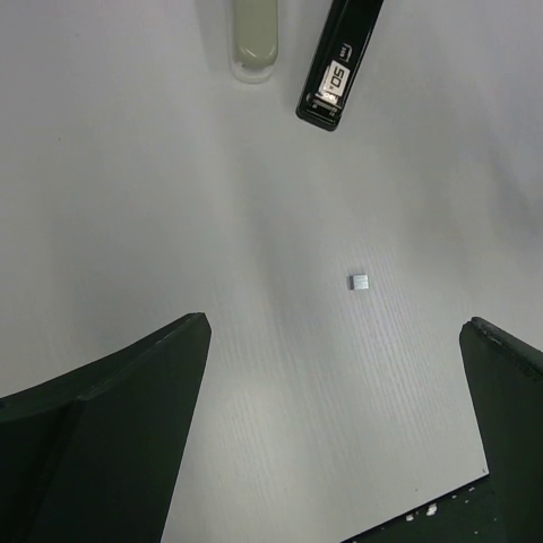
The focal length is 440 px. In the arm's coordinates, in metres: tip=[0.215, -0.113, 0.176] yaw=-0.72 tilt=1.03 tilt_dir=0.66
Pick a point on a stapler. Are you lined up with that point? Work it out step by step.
Stapler: at (343, 54)
Going straight down, the gripper lands at: (265, 330)
Error right in the picture ~ 0.041 m
Error up in the picture ~ 0.179 m
Picture right, in the arm's axes = (cos(yaw), sin(yaw)) = (cos(-0.72), sin(-0.72)) = (0.752, -0.659)
Picture up, in the arm's axes = (-sin(yaw), cos(yaw)) = (0.659, 0.752)
Move = error right * picture right + error up * picture up = 0.041 * (0.752, -0.659) + 0.179 * (0.659, 0.752) = (0.149, 0.108) m
New position = tip + move = (0.215, -0.113) + (0.149, 0.108) = (0.364, -0.005) m
Distance to move = sqrt(0.149**2 + 0.108**2) = 0.184 m
Lined up (within 0.02 m)? 0.184 >= 0.02, so no
